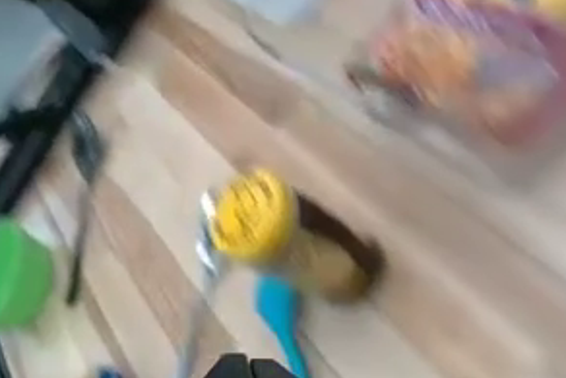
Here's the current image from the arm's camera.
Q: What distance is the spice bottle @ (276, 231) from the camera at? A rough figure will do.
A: 12 inches
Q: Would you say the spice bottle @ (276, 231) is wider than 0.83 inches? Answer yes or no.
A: yes
